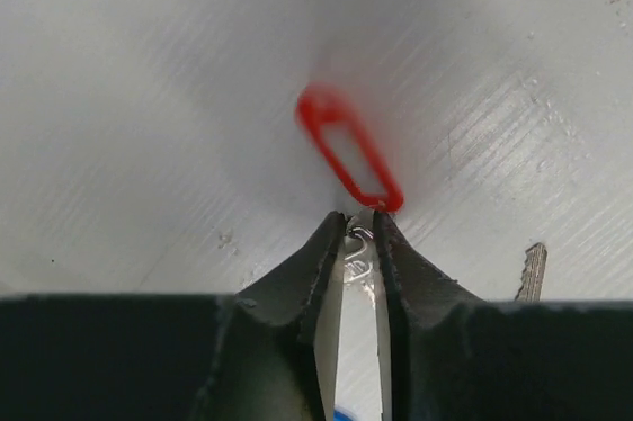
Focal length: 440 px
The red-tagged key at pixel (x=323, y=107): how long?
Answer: 50 mm
